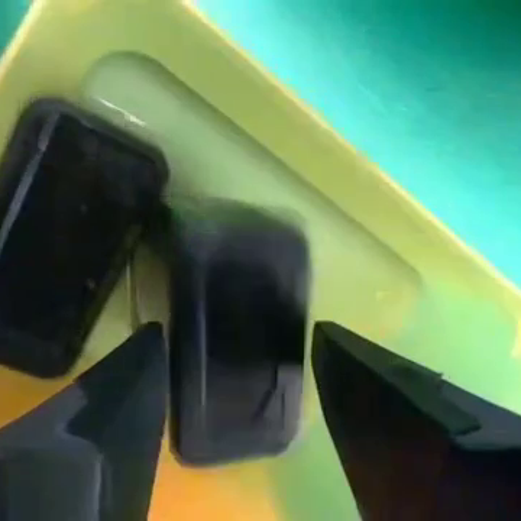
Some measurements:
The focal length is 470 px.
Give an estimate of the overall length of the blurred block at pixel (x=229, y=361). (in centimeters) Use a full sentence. Measured along its longest side, the blurred block at pixel (x=229, y=361) is about 6.1 cm.
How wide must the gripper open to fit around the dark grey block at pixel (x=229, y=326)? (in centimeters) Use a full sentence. The dark grey block at pixel (x=229, y=326) has a width of 3.2 cm.
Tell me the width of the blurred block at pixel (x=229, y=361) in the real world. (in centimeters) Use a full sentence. The blurred block at pixel (x=229, y=361) is roughly 3.2 cm across.
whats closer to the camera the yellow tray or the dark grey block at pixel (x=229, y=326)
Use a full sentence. Of the yellow tray and the dark grey block at pixel (x=229, y=326), the one in front from the camera's view is the dark grey block.
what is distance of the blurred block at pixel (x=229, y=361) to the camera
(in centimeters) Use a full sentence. From the look of it, the blurred block at pixel (x=229, y=361) is 10.7 cm from the camera.
